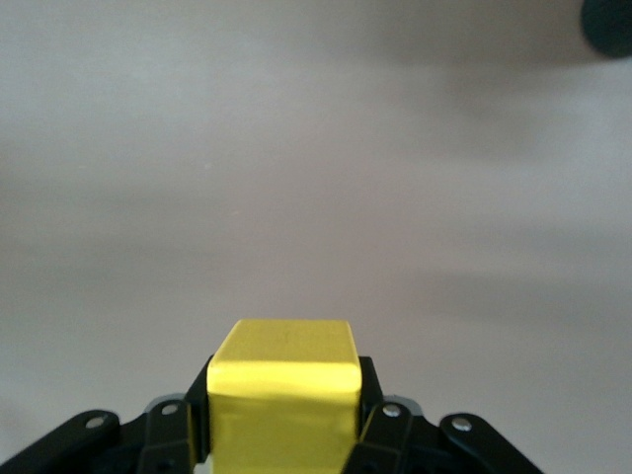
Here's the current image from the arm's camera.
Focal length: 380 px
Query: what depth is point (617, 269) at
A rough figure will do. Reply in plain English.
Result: As far as I can tell, point (617, 269) is 0.46 meters from the camera.
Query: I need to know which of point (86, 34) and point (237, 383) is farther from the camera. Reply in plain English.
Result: Of the pair point (86, 34) and point (237, 383), the one farther out is point (86, 34).
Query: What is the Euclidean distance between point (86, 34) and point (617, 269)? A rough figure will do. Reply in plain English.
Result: The distance from point (86, 34) to point (617, 269) is 0.70 meters.
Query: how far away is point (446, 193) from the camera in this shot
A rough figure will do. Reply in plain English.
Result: From the lens, point (446, 193) is about 0.46 meters away.
